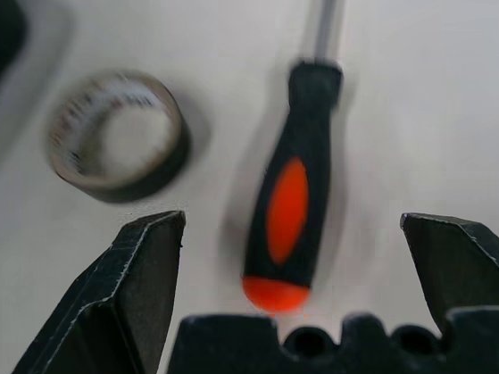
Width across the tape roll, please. 2.0 in
